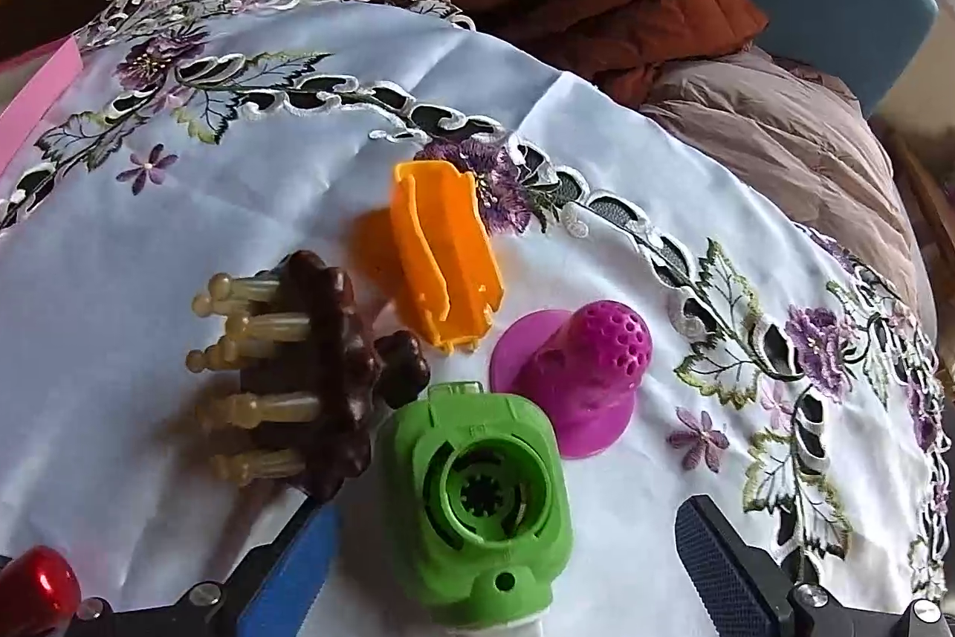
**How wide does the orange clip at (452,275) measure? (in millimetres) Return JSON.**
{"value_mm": 30}

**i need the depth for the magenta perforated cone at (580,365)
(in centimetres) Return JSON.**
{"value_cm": 13.4}

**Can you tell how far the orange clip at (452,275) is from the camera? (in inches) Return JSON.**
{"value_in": 5.8}

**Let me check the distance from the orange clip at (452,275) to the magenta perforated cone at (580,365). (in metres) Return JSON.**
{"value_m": 0.051}

